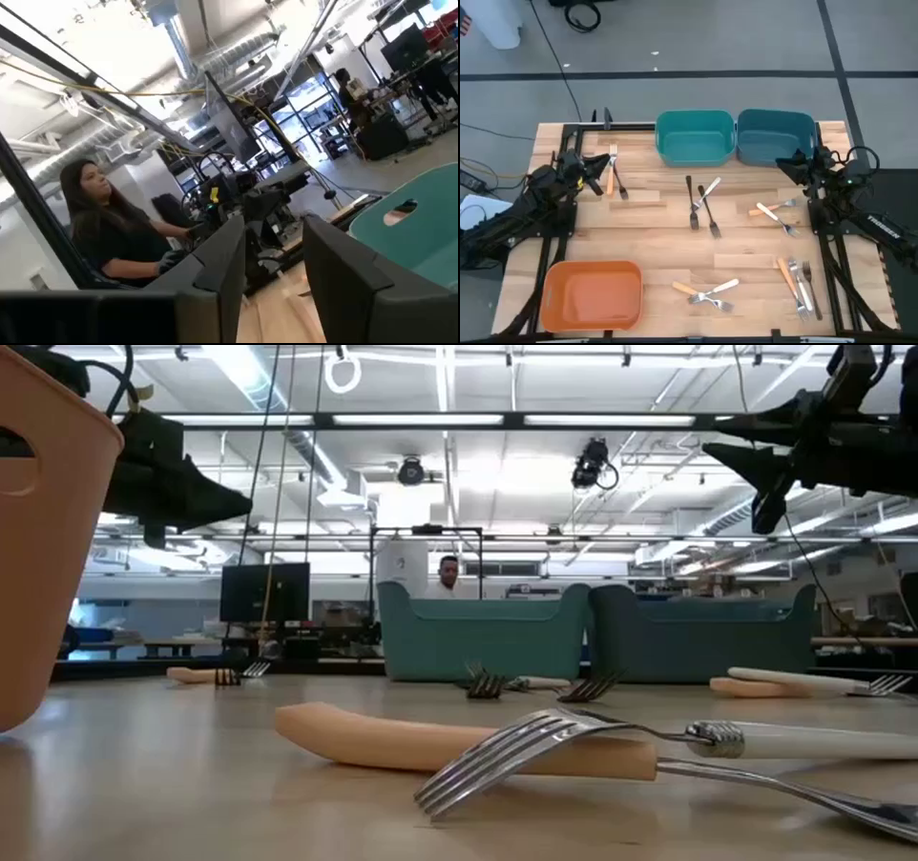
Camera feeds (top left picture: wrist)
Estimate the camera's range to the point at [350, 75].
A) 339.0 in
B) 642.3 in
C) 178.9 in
C
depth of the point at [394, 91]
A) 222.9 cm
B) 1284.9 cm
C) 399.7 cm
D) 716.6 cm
C
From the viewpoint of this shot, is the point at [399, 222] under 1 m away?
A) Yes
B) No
A
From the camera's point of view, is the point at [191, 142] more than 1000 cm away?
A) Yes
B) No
B
